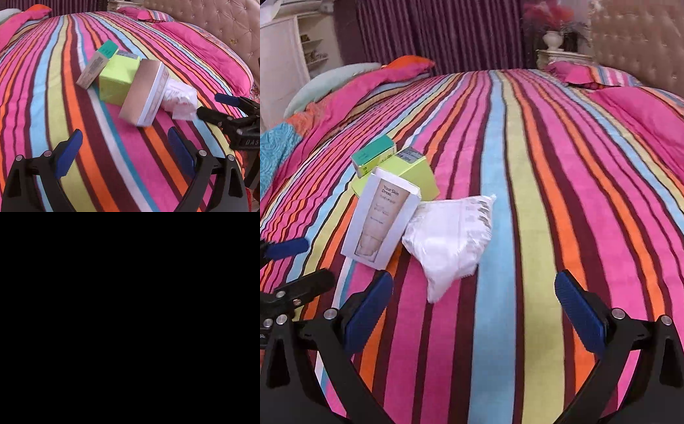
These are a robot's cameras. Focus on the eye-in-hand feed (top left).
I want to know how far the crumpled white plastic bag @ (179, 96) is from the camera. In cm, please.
16.1

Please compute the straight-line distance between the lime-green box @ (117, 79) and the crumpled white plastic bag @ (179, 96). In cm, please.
9.4

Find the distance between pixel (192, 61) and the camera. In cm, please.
38.8

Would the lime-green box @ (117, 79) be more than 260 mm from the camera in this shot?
No.

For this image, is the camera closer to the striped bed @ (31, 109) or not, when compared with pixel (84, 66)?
Yes.

